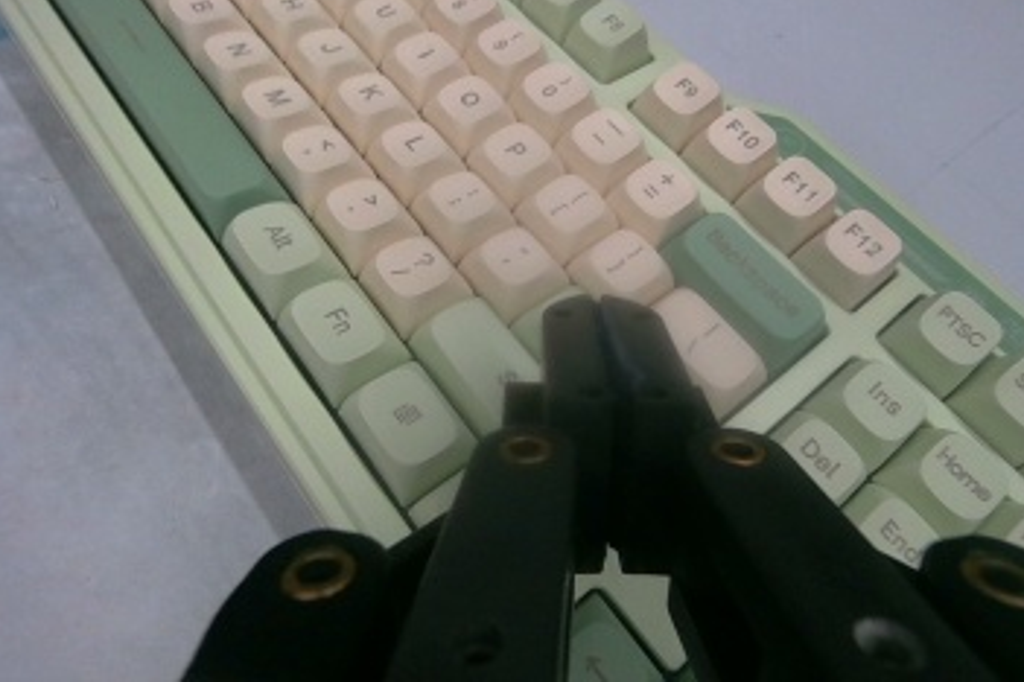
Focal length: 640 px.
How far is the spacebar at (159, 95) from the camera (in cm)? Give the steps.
Physical size ≈ 1.8 cm
Edge pixels: (129, 116), (194, 71)
Size in pixels = √((194 − 129)² + (116 − 71)²) = 79 px
Depth = focal length × physical size / size in pixels = 640 × 1.8 / 79 = 14.6 cm
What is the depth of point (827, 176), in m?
0.147
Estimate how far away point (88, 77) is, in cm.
15.1
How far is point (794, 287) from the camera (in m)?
0.135
